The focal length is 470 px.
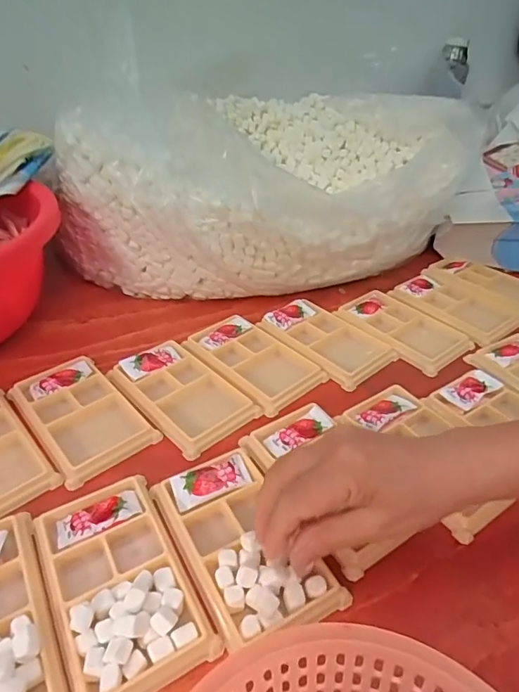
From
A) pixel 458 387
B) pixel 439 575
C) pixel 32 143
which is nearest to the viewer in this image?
pixel 439 575

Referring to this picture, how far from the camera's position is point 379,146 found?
0.654 metres

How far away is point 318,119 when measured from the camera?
704 mm

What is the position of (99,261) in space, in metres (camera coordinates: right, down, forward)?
(-0.189, -0.100, 0.556)

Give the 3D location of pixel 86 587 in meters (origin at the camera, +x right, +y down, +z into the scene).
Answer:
(-0.110, 0.154, 0.299)

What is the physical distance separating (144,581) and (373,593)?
14.3cm

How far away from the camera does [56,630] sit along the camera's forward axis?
0.268m

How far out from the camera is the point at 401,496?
25.7 centimetres

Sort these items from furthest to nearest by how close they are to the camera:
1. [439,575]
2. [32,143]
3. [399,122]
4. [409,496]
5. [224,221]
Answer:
[399,122], [32,143], [224,221], [439,575], [409,496]

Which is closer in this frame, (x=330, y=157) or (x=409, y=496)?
(x=409, y=496)

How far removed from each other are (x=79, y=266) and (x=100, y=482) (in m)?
0.315

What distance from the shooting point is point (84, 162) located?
0.513m

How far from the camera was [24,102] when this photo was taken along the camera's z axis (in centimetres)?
73.0

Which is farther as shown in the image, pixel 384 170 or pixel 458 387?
pixel 384 170

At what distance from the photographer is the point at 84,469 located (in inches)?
14.11

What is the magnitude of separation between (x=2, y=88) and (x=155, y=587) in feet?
2.505

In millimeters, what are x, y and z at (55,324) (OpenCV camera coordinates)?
(-224, -24, 516)

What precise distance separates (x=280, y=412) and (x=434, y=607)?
18.9cm

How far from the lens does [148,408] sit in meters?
0.412

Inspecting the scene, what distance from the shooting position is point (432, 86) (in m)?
0.818

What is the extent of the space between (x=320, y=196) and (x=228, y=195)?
9.5 cm

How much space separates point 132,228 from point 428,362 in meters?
0.342

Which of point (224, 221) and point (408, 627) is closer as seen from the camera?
point (408, 627)
